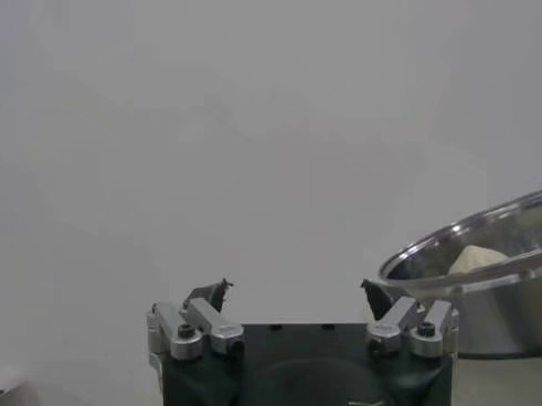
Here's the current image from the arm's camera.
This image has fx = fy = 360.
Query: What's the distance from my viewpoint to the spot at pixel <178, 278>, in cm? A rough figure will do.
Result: 66 cm
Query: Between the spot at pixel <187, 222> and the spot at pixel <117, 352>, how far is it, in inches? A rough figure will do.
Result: 10 in
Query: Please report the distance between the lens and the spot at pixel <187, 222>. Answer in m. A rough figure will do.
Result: 0.67 m
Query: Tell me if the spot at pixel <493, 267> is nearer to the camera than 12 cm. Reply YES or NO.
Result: NO
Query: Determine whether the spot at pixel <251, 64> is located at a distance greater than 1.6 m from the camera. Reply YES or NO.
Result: NO
